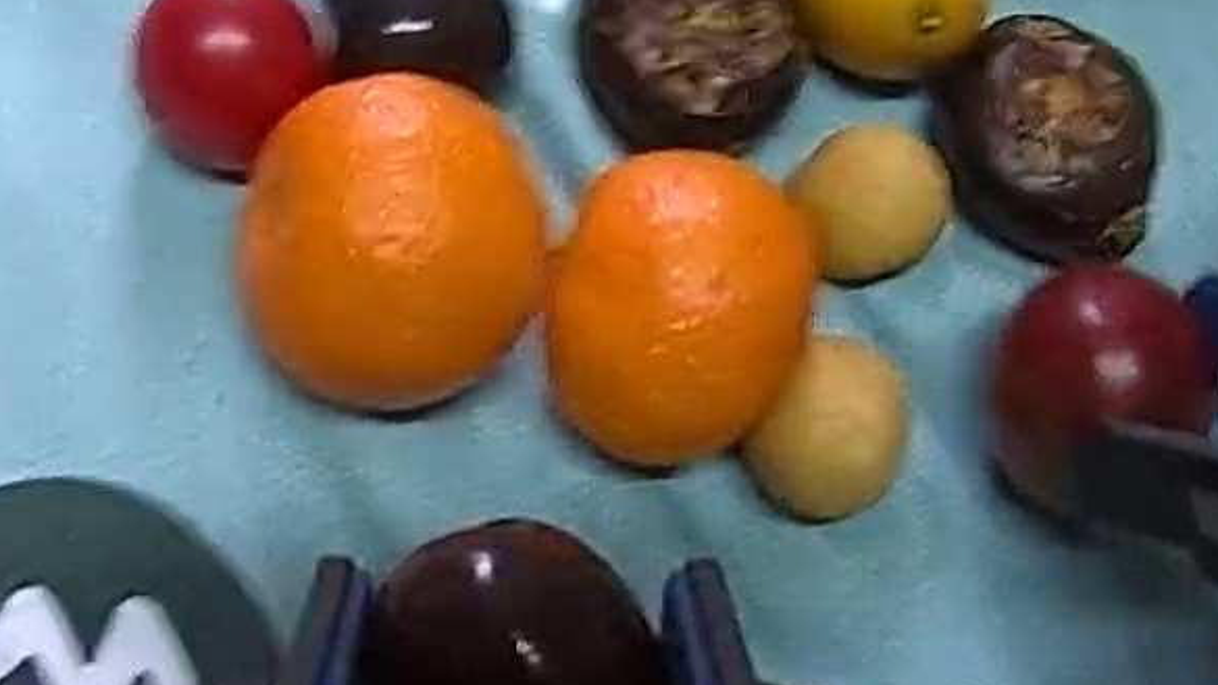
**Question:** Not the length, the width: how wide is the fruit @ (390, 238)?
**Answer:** ~0.04 m

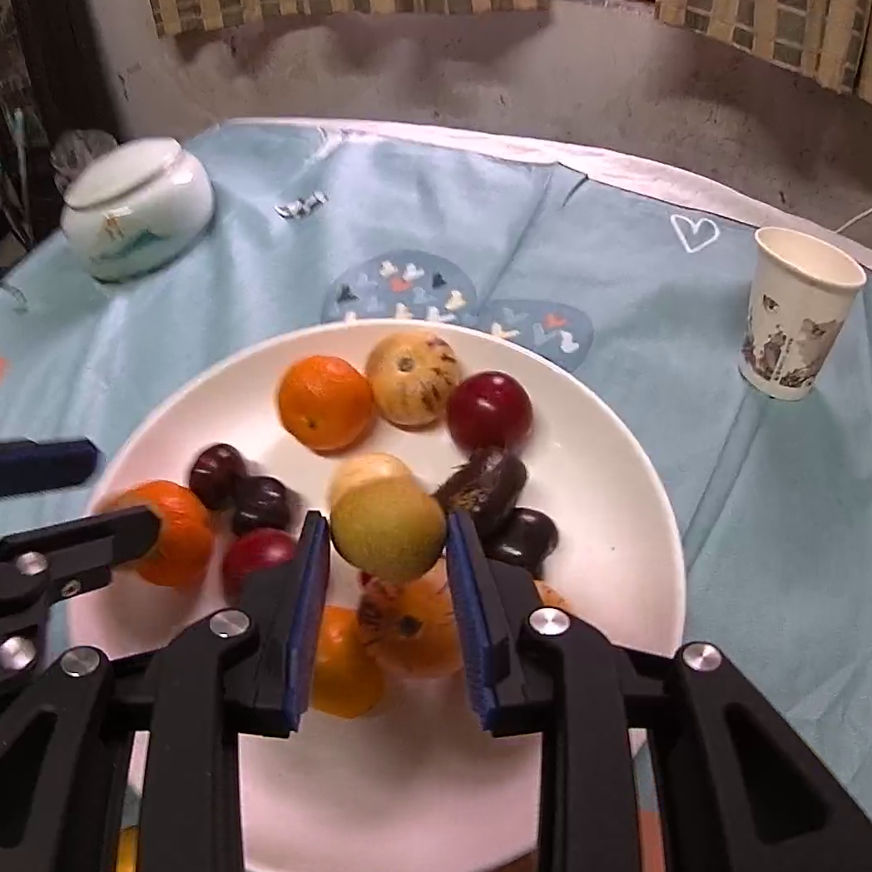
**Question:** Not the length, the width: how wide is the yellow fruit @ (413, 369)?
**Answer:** ~0.04 m

